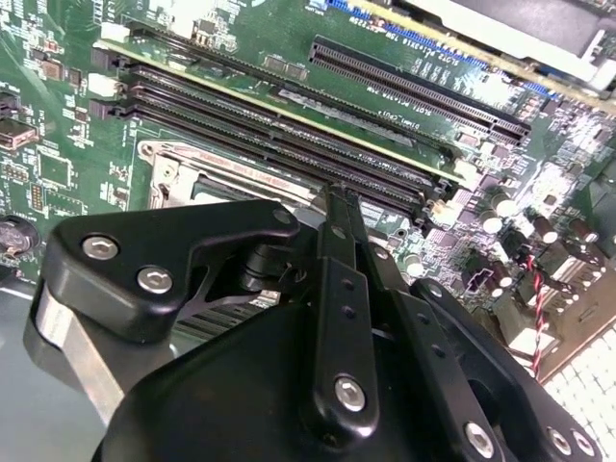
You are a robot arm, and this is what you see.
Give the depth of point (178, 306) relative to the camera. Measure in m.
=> About 0.072 m.
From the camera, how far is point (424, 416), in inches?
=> About 2.8 in.
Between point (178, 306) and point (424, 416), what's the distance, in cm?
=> About 5.1 cm.
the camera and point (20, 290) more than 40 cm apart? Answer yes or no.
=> No.
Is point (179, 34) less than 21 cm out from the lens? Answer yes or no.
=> Yes.
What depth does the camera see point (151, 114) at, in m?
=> About 0.163 m.
